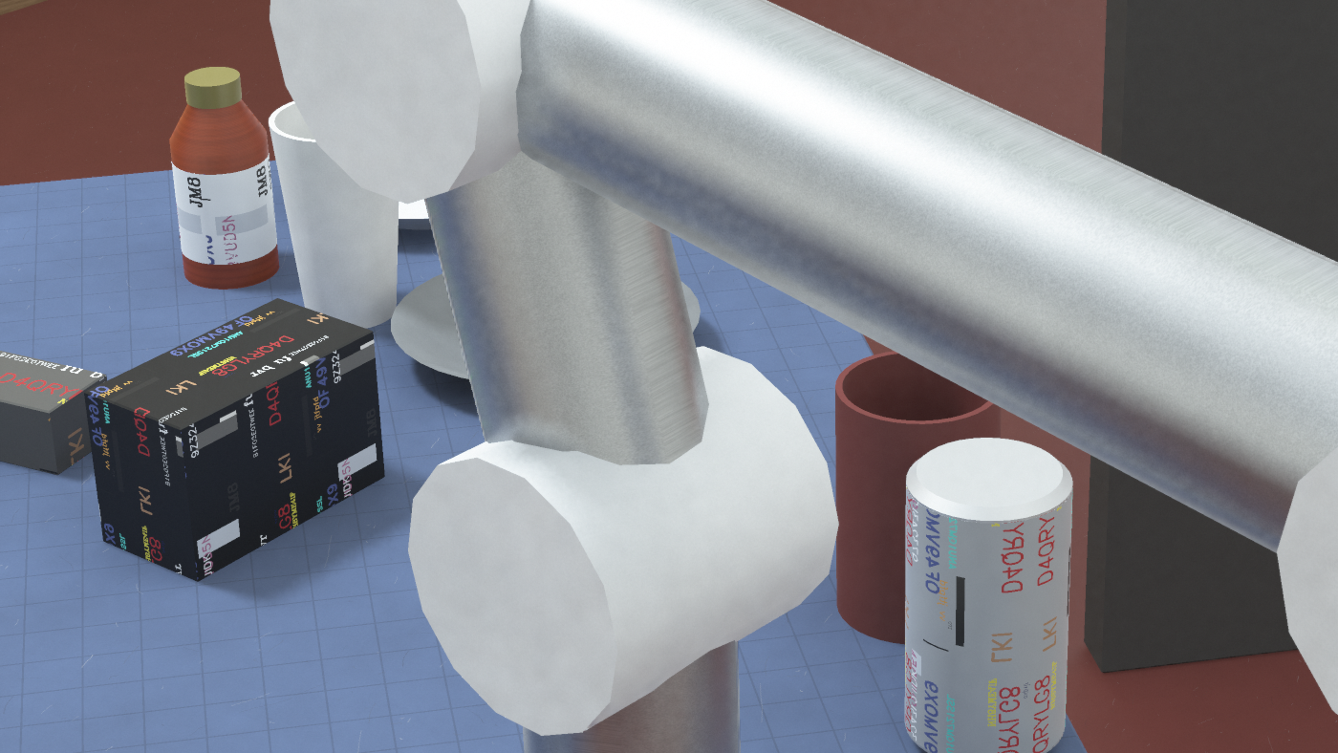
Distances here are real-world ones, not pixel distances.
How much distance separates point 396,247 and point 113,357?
160 millimetres

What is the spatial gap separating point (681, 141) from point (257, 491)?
55.9cm

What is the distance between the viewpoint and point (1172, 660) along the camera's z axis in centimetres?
287.8

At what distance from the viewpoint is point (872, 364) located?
1338 mm

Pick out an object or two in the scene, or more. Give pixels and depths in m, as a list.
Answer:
- bottle (223, 185): 1.656 m
- box (235, 437): 1.390 m

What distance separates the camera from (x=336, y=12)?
96.7 cm

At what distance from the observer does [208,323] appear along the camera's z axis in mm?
1645

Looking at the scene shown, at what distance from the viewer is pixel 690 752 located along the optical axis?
3.437 ft

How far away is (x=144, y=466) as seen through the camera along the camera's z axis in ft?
4.55

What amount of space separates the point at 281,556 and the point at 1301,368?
0.72 metres

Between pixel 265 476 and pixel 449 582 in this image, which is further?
pixel 265 476

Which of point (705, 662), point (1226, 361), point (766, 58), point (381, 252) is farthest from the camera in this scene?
point (381, 252)

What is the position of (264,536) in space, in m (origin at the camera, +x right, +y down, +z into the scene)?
(-0.189, 0.075, 1.423)

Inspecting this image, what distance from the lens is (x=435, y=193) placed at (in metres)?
0.96

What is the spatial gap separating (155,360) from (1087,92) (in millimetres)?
2931

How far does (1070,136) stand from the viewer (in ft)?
13.36

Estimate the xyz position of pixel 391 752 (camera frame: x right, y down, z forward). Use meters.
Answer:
(-0.115, 0.156, 1.266)

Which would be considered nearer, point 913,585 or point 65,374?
point 913,585
